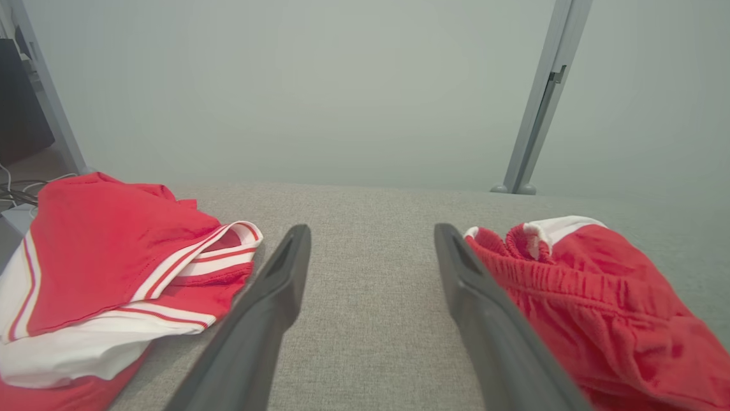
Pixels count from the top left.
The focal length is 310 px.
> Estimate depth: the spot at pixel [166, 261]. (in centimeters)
23.7 centimeters from the camera.
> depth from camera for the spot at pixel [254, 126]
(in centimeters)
Its depth is about 68.0 centimeters.
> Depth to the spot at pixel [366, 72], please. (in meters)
About 0.616 meters from the camera.
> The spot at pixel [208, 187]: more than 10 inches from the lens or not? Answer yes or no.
Yes.
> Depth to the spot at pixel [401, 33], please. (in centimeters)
That's 57.9 centimeters.
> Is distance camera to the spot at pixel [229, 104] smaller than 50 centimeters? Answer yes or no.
No.
